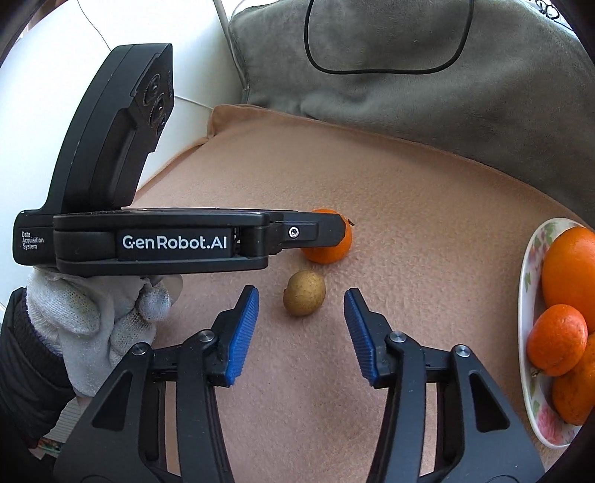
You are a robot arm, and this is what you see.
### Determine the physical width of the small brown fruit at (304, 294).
approx. 0.9 in

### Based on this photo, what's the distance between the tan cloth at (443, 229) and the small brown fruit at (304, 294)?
approx. 4.5 in

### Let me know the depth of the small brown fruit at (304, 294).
approx. 5.0 in

